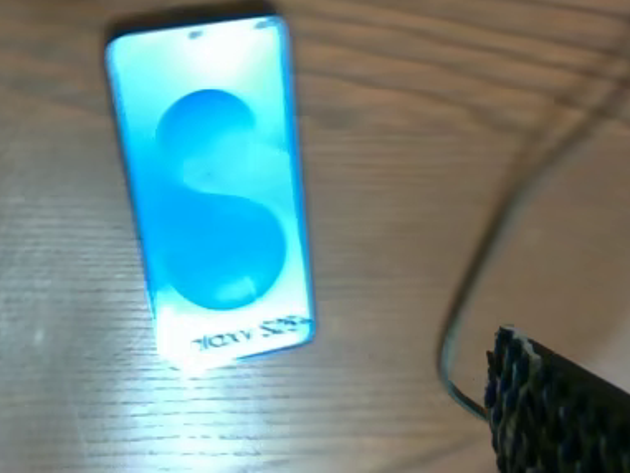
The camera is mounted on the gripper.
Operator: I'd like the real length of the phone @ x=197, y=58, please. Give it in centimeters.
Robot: 16
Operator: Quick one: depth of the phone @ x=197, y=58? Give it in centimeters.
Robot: 22
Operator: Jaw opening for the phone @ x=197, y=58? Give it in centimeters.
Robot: 8
